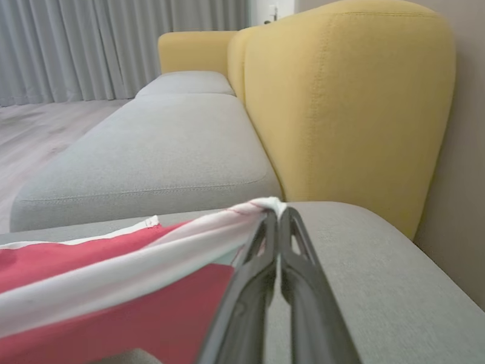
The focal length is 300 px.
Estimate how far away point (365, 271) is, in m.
0.341
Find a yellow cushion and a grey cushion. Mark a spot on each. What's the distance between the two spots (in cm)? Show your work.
Yellow cushion: at (350, 65), depth ≈ 50.8 cm
Grey cushion: at (172, 158), depth ≈ 69.0 cm
Difference across the image ≈ 39.1 cm
Depth difference = 69.0 - 50.8 = 18.2 cm
Total distance = √(difference across the image² + depth difference²) = √(39.1² + 18.2²) = 43.1 cm
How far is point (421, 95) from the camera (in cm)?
54.3
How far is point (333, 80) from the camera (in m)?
0.518
